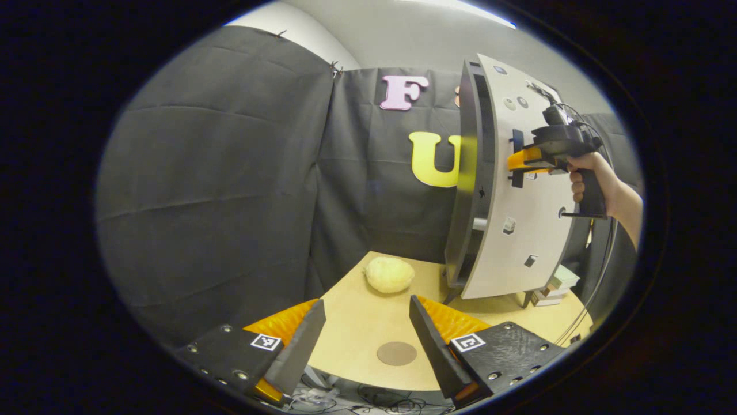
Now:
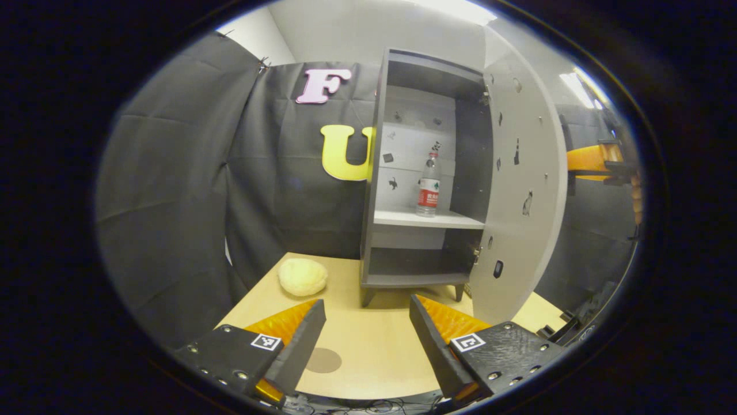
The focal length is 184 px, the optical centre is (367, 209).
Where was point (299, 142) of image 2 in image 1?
[388, 147]
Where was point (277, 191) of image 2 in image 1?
[366, 192]
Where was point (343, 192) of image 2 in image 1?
[431, 197]
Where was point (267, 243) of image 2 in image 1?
[351, 241]
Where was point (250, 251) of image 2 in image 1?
[333, 248]
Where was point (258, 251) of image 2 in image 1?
[341, 248]
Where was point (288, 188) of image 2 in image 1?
[378, 190]
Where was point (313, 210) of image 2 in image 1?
[401, 213]
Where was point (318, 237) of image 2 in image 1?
[403, 240]
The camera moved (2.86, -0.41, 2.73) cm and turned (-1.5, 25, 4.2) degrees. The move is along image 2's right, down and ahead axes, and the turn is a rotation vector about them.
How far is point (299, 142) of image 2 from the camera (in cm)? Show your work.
Same point in image 1: (388, 147)
Lens distortion: too large to triangulate
Depth ≈ 72.7 cm
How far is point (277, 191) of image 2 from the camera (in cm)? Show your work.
Same point in image 1: (366, 192)
Lens distortion: too large to triangulate
Depth ≈ 74.2 cm
